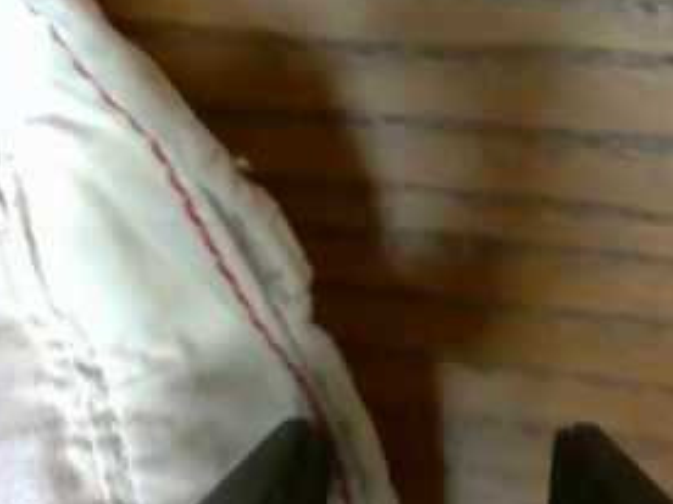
The surface at (427, 84) appears at a camera distance of 4.2 inches.
The camera is separated from the surface at (671, 312) by 4.3 inches.
By my estimate, the surface at (174, 161) is 4.0 inches from the camera.
Measured from the camera, the surface at (415, 30) is 4.1 inches away.
Measured from the camera, the surface at (430, 473) is 4.7 inches away.
The range from the camera to the surface at (508, 373) is 4.5 inches.
Along the camera's viewing axis, the surface at (164, 393) is 4.5 inches out.
The straight-line distance between the surface at (508, 373) and the surface at (427, 84) is 1.7 inches.
